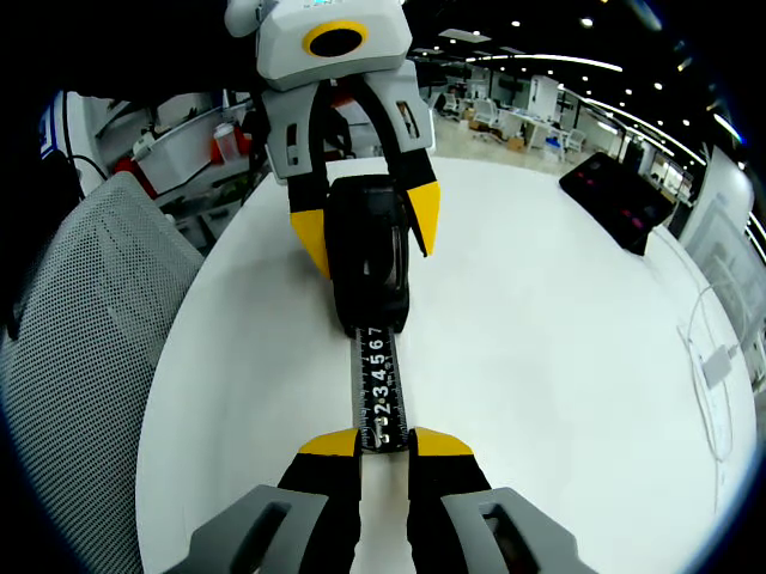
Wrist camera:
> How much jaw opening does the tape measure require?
about 2.3 cm
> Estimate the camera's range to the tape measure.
about 13.7 cm
